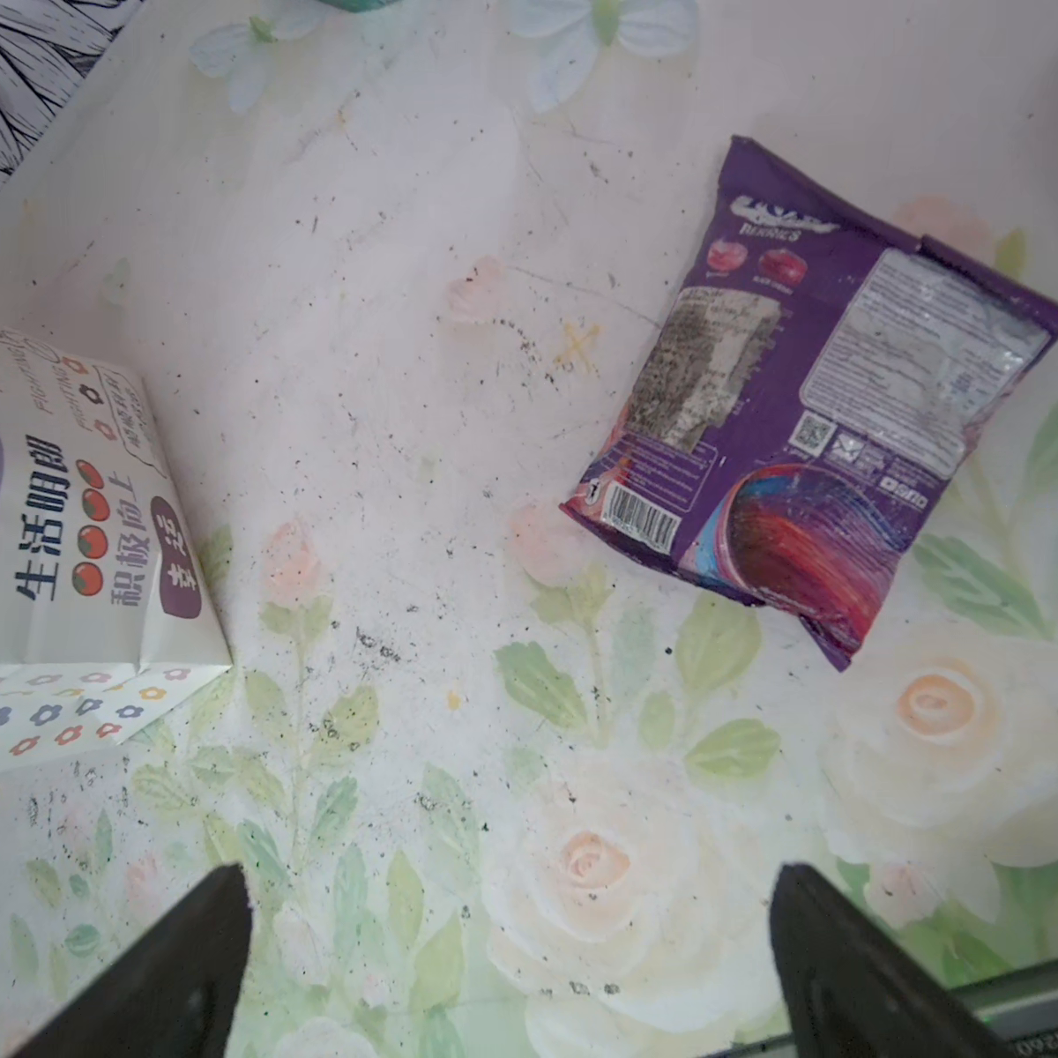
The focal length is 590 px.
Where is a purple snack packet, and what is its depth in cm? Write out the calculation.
Position in the image: (840, 354)
Edge pixels: (660, 332), (946, 485)
Size in the image = √((946 - 660)² + (485 - 332)²) = 324 px
Real size ≈ 11.6 cm
Distance from the camera = focal length × real size / size in the image = 590 × 11.6 / 324 = 21.1 cm
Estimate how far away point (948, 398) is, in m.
0.20
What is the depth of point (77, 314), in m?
0.45
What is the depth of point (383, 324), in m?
0.33
